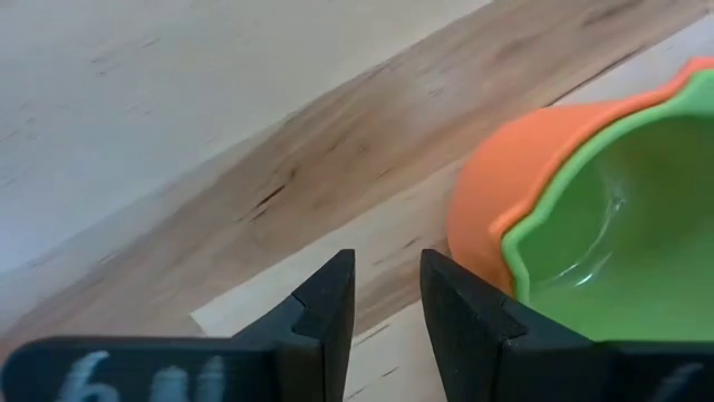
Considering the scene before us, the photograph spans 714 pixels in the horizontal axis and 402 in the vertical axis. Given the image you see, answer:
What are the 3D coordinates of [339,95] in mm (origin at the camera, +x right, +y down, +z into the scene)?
(-7, -38, 126)

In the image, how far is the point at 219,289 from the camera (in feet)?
0.445

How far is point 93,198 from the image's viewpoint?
4.74 inches

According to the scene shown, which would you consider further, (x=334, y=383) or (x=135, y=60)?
(x=135, y=60)

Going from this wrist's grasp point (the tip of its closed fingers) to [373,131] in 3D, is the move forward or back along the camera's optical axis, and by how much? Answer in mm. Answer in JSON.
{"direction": "forward", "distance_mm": 21}

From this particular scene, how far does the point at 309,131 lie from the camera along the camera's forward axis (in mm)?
127

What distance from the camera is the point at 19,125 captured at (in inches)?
4.39

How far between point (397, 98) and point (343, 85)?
0.020 m

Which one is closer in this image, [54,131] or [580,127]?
[580,127]

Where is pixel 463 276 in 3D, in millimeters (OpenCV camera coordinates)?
(25, 17, 87)

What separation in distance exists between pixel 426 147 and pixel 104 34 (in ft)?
0.364

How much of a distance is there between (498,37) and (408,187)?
63mm

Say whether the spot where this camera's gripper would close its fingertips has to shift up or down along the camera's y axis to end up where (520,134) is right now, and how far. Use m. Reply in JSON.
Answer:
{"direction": "up", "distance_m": 0.040}

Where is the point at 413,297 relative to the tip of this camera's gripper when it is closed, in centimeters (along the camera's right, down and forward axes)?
(1.2, 2.0, 4.1)

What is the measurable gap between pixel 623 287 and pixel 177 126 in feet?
0.534

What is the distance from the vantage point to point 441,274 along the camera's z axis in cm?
8.8

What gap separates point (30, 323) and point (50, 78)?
85mm

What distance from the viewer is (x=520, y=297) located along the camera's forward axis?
0.295 ft

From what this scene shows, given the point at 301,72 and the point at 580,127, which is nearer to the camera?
the point at 580,127

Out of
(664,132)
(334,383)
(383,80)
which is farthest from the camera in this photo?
(383,80)

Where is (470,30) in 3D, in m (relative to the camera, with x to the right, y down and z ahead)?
(0.039, -0.062, 0.128)

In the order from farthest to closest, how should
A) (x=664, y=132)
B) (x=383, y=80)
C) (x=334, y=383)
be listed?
1. (x=383, y=80)
2. (x=664, y=132)
3. (x=334, y=383)

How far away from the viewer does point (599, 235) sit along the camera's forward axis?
13.0 cm

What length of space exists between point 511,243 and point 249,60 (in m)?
0.097

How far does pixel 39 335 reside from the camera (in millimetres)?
129

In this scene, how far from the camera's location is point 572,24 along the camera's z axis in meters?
0.133

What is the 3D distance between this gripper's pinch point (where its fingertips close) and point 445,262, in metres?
0.019
